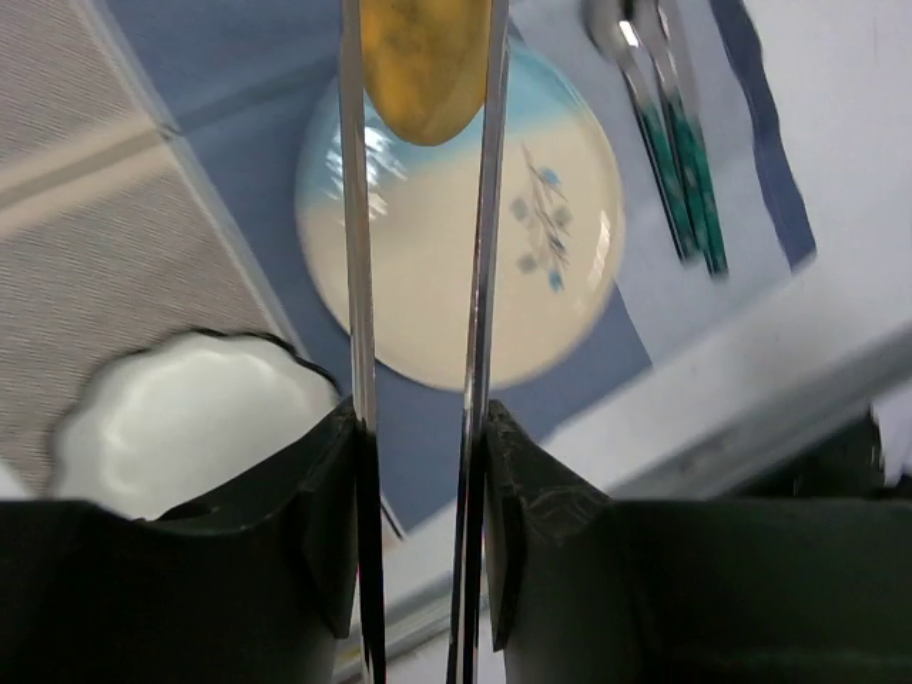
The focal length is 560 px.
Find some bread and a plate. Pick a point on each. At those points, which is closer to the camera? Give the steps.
Bread: at (421, 73), depth ≈ 16.8 cm
Plate: at (429, 257), depth ≈ 33.1 cm
Compare the depths: 16.8 < 33.1
Closer: bread
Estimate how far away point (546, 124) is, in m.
0.35
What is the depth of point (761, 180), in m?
0.42
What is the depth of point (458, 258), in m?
0.34
